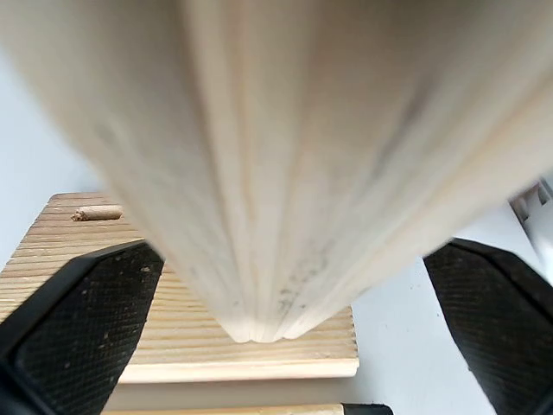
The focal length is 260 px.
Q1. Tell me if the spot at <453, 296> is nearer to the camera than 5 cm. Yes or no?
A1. No.

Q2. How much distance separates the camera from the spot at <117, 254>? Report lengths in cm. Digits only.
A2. 7.2

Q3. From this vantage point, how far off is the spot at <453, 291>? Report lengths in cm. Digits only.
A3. 7.8

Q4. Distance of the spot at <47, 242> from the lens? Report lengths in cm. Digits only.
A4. 14.2

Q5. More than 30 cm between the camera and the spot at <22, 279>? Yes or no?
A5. No.

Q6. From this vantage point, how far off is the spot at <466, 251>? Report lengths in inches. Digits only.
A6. 2.9

